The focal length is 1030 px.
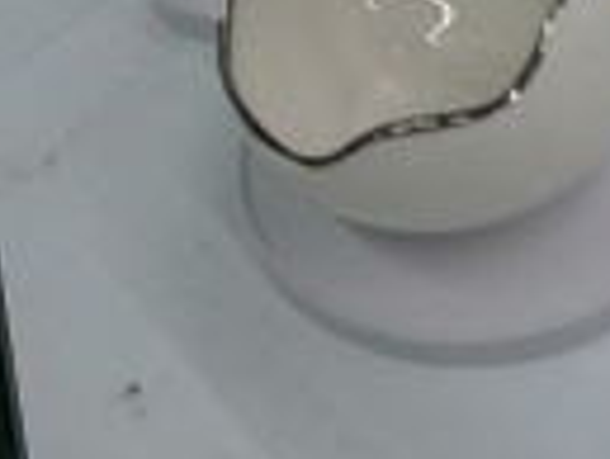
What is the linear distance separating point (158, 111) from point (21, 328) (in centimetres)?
10.1

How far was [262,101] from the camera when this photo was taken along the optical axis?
324 mm

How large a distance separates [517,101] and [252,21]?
112 millimetres

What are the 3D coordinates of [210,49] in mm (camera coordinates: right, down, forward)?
(-37, -73, 426)

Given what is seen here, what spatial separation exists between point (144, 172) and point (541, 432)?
182 millimetres

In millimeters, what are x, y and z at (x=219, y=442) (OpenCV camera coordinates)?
(-26, 66, 323)

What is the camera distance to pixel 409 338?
31.3 centimetres

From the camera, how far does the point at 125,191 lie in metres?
0.394

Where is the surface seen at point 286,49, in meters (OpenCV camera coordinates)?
(-0.005, -0.060, 0.345)

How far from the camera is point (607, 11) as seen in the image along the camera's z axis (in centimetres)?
25.8

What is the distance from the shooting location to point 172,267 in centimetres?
36.8

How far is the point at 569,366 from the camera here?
30.6 cm

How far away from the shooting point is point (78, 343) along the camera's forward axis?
0.360 m

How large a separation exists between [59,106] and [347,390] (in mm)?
186

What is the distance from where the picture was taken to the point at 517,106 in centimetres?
25.5

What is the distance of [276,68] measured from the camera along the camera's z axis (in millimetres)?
341
